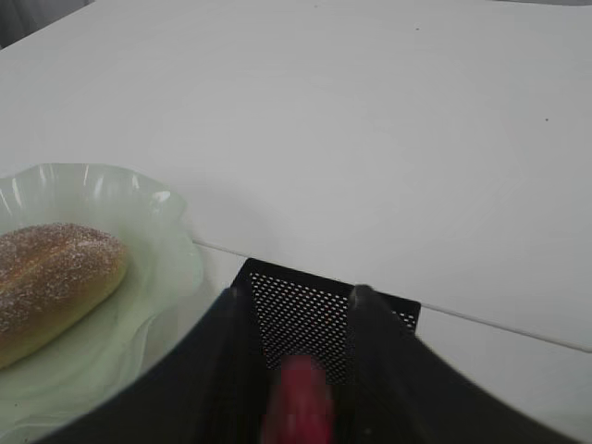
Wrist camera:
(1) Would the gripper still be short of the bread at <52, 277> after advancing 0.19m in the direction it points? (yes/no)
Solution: no
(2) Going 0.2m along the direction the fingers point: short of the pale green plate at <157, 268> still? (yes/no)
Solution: no
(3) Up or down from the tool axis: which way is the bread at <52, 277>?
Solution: down
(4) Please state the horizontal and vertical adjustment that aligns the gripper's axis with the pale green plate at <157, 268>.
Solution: left: 0.090m / down: 0.096m
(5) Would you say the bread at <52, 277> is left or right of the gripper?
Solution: left
